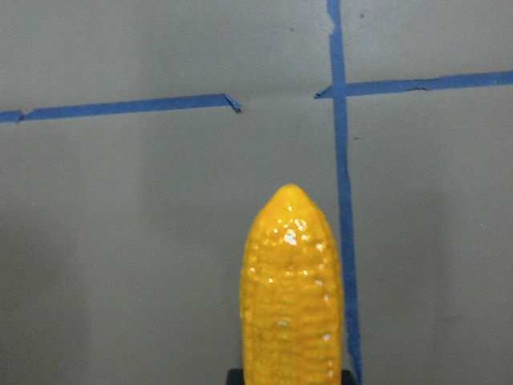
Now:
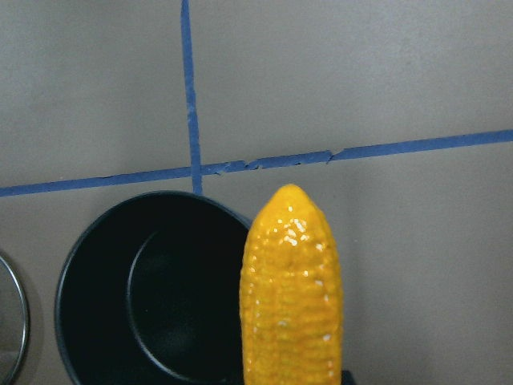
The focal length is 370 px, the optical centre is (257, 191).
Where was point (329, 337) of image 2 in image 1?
moved
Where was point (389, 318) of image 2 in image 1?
[55, 282]
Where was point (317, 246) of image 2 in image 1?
moved
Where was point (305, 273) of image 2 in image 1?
moved
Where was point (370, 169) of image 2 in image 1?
[53, 131]
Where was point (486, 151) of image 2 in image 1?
[159, 117]
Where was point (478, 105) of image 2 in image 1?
[157, 70]
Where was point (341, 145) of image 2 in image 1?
[28, 105]
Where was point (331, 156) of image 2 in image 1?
[18, 116]
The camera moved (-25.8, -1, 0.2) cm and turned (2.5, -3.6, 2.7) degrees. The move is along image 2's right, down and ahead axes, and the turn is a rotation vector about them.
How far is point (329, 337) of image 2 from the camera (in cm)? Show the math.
In image 1: it moved, so can't triangulate
Estimated depth ~ 13.4 cm
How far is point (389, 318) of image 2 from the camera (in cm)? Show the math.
In image 1: (55, 282)
Lens distortion: small
With the camera's turn undone = (55, 282) rotated by (-2.5, 3.6, -2.7) degrees = (87, 305)
Shift in x = 87 - 389 = -302 px
Pixels from centre = 87 - 257 = -170 px
Depth = (focal length * move right - pixels from centre * move ahead) / shift = (370 * (-25.8) - (-170) * 0.2) / (-302) = (-9546 - (-34)) / (-302) = -9512 / (-302) = 31.5 cm
